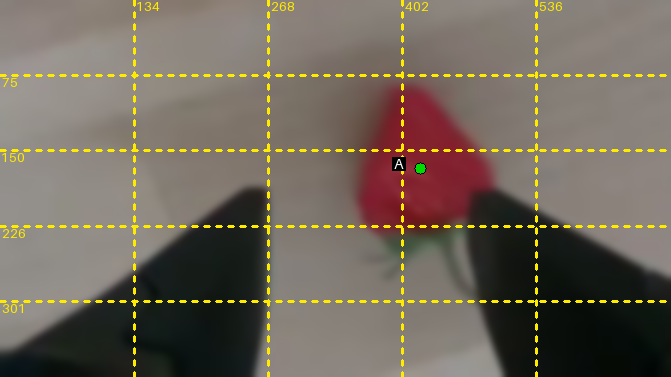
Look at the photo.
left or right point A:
right
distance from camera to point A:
15 centimetres
